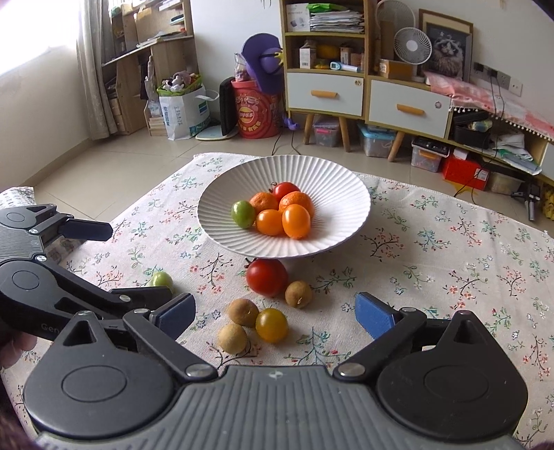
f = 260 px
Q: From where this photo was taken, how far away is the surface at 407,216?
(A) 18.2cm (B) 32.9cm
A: (B) 32.9cm
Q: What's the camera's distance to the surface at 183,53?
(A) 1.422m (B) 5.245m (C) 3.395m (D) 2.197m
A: (A) 1.422m
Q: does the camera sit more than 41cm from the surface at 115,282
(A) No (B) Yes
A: (A) No
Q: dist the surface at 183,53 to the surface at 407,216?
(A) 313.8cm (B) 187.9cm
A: (B) 187.9cm
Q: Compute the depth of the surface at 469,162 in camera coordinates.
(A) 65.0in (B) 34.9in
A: (B) 34.9in
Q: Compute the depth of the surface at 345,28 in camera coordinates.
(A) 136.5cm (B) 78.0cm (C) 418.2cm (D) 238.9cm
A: (B) 78.0cm
